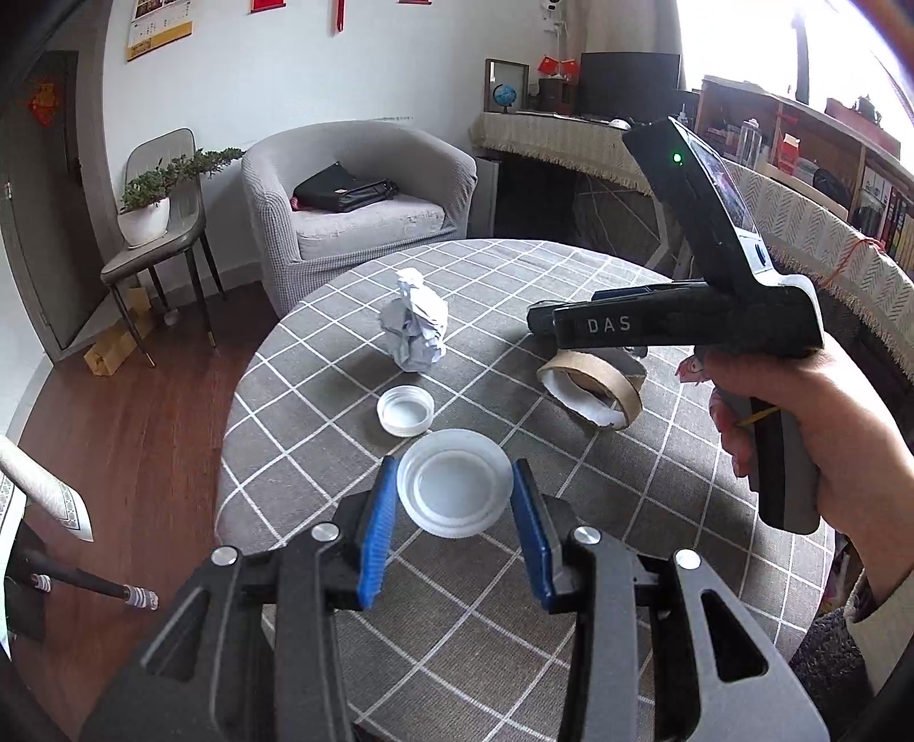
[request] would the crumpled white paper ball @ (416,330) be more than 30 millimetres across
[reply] yes
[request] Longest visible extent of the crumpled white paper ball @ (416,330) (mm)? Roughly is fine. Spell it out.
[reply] sixty-three millimetres
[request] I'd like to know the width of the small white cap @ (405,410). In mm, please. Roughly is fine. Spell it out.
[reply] thirty-two millimetres
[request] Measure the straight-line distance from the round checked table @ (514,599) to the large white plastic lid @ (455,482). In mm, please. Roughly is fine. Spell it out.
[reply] sixty millimetres
